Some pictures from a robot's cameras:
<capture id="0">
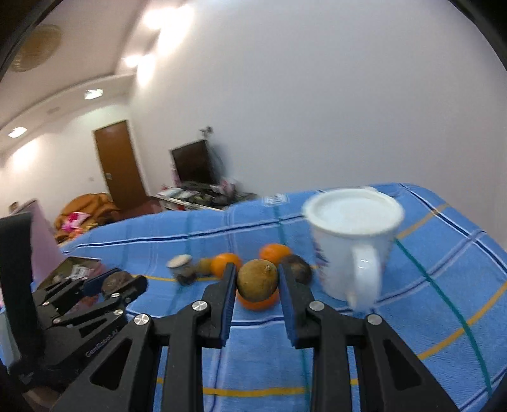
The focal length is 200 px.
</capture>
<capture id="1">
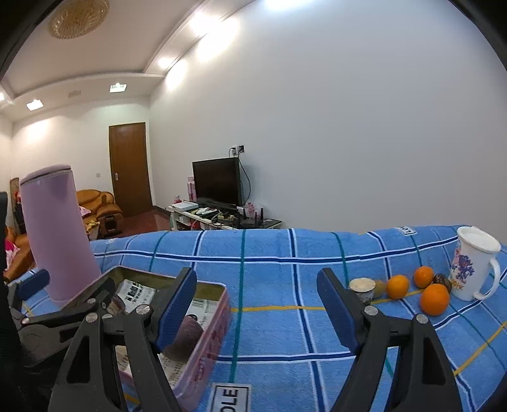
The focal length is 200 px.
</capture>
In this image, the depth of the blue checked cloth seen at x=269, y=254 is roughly 297mm.
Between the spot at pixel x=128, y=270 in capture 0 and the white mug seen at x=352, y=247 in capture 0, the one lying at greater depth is the spot at pixel x=128, y=270 in capture 0.
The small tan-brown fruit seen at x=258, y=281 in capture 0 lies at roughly 108mm from the camera.
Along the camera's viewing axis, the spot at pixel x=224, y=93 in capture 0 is 1379mm out.
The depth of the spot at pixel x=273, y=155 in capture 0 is 1356mm.
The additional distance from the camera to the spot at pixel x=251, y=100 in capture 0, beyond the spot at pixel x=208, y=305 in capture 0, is 1175mm.
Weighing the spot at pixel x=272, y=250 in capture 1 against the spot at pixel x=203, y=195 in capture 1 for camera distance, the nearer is the spot at pixel x=272, y=250 in capture 1.
